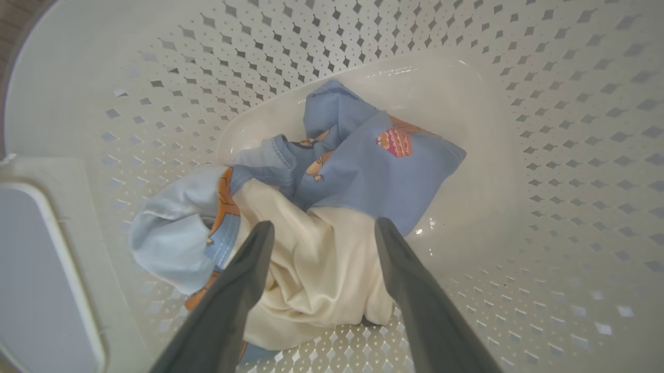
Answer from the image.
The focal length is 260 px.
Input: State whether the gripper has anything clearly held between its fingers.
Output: No, the fingers are open and nothing is clearly held between them.
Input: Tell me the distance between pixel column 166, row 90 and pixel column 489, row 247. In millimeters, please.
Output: 261 millimetres
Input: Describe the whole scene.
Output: Two dark gripper fingers reach down into a pale basket with rows of small diamond-shaped holes. Crumpled fabric lies at the bottom, some of it cream and some blue with orange details.
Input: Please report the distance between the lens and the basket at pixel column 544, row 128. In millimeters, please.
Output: 160 millimetres
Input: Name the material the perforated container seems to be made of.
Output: Plastic
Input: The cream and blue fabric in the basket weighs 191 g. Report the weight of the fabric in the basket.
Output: The fabric weighs 191 g.
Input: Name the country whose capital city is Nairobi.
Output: Kenya
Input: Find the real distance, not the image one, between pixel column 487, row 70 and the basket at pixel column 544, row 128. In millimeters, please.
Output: 56 millimetres
